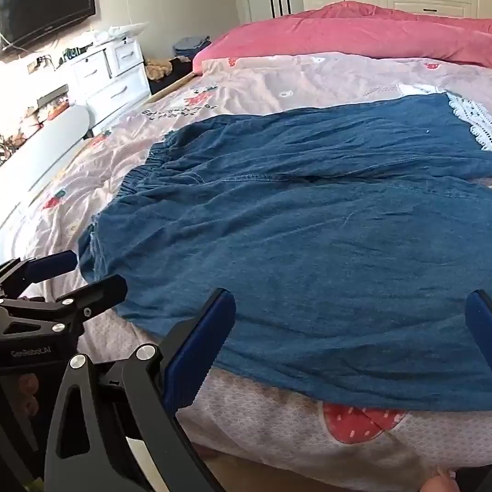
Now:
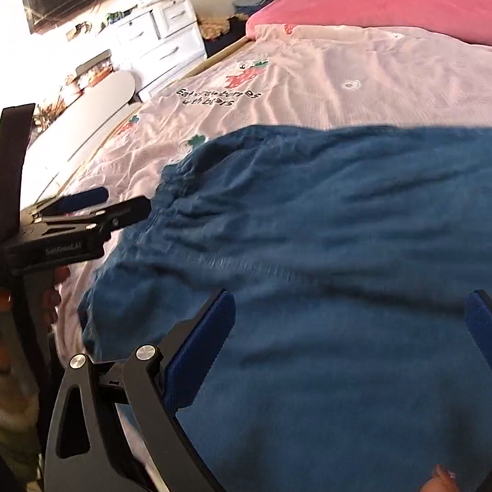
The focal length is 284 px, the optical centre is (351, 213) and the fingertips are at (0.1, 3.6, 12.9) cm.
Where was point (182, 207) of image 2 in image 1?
[170, 164]
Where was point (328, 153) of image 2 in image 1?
[274, 125]
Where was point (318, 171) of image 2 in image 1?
[268, 134]
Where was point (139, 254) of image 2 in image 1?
[139, 191]
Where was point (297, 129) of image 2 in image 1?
[250, 115]
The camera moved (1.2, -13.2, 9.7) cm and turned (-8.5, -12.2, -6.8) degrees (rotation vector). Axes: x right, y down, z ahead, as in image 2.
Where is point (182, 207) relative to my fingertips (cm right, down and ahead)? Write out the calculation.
Match in image 1: (170, 164)
Lens distortion: too large to triangulate
Depth by eye ≈ 24.8 cm
Right of the camera ≈ -16.9 cm
Down from the camera ≈ -0.7 cm
From the fingertips = (right, down, depth) − fingertips = (-16.9, -0.7, 24.8) − (0.1, 3.6, 12.9) = (-17.0, -4.3, 11.9) cm
Between the fingers? no
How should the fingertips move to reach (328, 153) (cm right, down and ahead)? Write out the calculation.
Match in image 1: (274, 125)
Lens distortion: too large to triangulate
Depth by eye ≈ 27.8 cm
Right of the camera = (x − centre x) × depth ÷ focal length = (328 − 351) × 27.8 ÷ 284 = -2.3 cm
Down from the camera = (y − centre y) × depth ÷ focal length = (153 − 213) × 27.8 ÷ 284 = -5.9 cm
From the fingertips = (right, down, depth) − fingertips = (-2.3, -5.9, 27.8) − (0.1, 3.6, 12.9) = (-2.4, -9.5, 14.9) cm
Between the fingers? no
